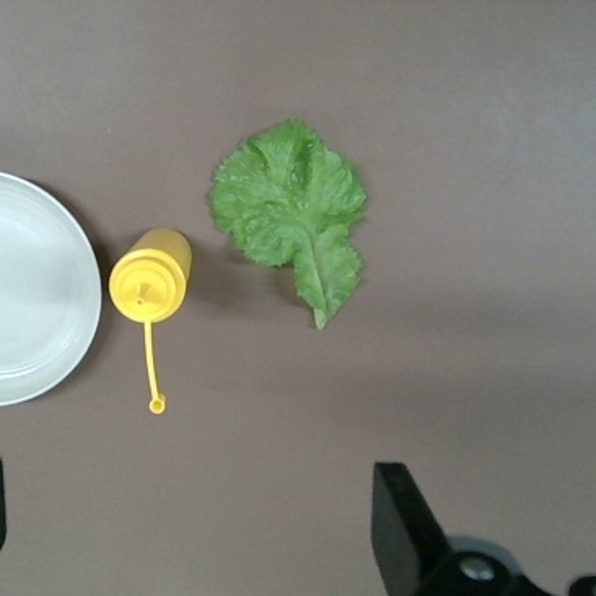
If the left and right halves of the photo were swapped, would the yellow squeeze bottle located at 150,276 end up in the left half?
no
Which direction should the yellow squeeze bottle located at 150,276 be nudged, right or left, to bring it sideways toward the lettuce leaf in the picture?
right
